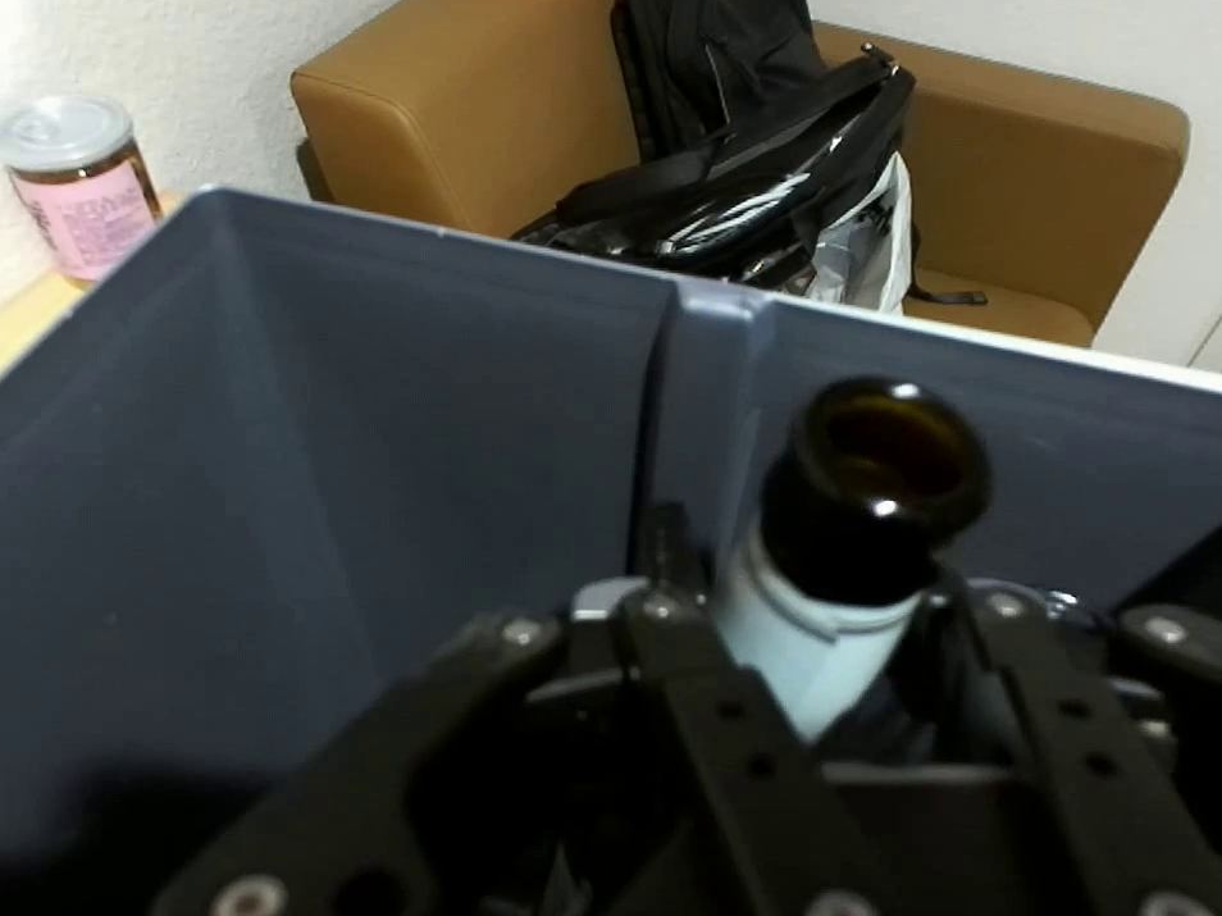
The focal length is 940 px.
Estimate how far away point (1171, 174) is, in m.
1.072
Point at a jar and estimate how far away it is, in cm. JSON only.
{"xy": [67, 145], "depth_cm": 62.7}
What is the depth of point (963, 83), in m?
1.117
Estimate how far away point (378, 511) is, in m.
0.234
